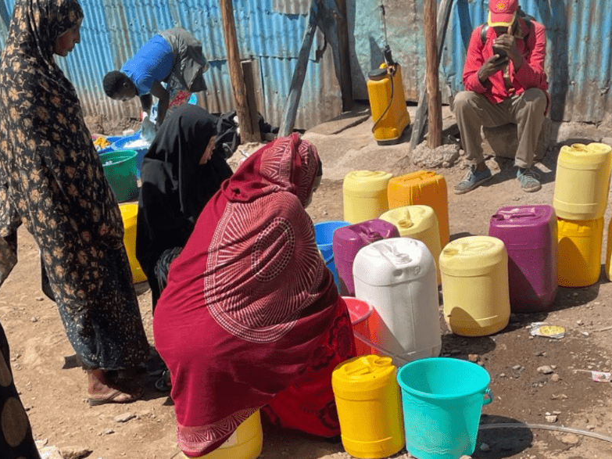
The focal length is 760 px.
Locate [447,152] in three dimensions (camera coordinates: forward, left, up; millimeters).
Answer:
(6759, -1253, 685)

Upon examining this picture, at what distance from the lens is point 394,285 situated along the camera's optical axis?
362 centimetres

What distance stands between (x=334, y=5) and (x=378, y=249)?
15.3 ft

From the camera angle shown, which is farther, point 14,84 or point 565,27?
point 565,27

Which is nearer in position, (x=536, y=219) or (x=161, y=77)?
(x=536, y=219)

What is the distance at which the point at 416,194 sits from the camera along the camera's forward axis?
479 centimetres

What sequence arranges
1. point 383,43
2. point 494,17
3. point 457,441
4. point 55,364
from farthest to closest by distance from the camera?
point 383,43 → point 494,17 → point 55,364 → point 457,441

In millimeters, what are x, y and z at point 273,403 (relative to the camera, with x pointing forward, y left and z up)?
(3510, 147, -801)

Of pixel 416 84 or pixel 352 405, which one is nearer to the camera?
pixel 352 405

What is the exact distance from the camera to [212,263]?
327 centimetres

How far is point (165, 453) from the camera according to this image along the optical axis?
357cm

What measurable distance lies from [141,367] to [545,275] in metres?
2.33

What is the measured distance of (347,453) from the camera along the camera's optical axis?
3.34m

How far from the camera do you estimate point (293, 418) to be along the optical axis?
3459 millimetres

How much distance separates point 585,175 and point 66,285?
283cm

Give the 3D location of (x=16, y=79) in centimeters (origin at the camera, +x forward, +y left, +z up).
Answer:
(349, 132, 69)

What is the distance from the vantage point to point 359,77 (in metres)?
8.06

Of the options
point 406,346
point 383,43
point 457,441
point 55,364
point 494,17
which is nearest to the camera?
point 457,441

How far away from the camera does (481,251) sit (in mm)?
3943

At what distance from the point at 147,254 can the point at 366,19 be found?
14.7 ft

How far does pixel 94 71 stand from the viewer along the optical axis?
1034 cm

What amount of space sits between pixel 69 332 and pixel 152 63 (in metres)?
4.25

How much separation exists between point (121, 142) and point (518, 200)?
4503mm
